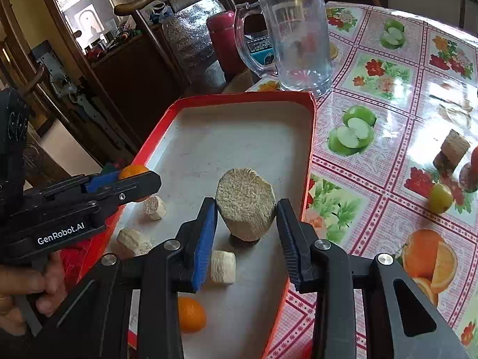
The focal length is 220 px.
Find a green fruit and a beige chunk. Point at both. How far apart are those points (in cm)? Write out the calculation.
Green fruit: at (357, 111), depth ≈ 24.4 cm
Beige chunk: at (244, 197), depth ≈ 11.2 cm
Offset across the image ≈ 15.9 cm
Depth offset = 24.4 − 11.2 = 13.2 cm
Distance = √(offset across the image² + depth offset²) = √(15.9² + 13.2²) = 20.7 cm
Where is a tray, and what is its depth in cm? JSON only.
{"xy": [203, 136], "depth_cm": 28.4}
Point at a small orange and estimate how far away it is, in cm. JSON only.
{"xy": [191, 313], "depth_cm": 11.9}
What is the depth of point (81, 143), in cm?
58.2
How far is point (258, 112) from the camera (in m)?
0.277
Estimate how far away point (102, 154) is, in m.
0.665
